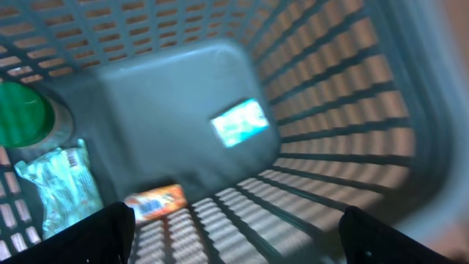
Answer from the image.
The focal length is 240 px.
Q1. Forward gap along the gripper's axis between gripper tips and the pale green packet? A rough figure will do. Write numbers in words.
A1. seventeen centimetres

Q2. Determine the left-right offset of the pale green packet from the fingertips. A rough figure will do. Write numbers in words.
A2. twenty-two centimetres to the left

